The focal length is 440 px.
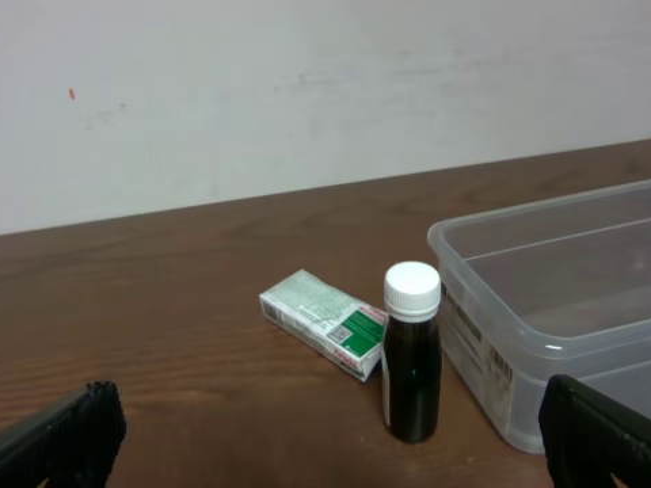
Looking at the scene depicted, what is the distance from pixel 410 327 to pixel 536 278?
0.172 m

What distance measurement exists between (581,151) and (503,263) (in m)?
0.437

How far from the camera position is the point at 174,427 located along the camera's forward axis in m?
0.297

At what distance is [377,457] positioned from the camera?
0.265 m

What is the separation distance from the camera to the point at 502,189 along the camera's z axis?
0.571 meters

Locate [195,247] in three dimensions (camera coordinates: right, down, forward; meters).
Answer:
(-0.152, 0.004, 0.515)

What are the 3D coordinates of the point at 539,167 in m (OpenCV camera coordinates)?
(0.301, -0.108, 0.622)

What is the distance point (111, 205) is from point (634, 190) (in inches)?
23.18

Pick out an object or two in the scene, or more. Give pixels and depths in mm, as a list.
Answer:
- plain white wall [155,82]: 529 mm

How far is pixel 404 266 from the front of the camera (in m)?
0.241

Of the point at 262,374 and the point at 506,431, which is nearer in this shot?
the point at 506,431

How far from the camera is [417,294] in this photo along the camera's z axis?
0.225 metres

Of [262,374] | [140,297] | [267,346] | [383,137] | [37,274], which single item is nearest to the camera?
[262,374]

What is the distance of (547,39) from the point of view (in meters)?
0.574

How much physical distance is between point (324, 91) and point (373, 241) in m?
0.215

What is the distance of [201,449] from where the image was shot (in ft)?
0.923

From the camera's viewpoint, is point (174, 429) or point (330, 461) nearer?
point (330, 461)

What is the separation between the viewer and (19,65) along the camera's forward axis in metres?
0.500
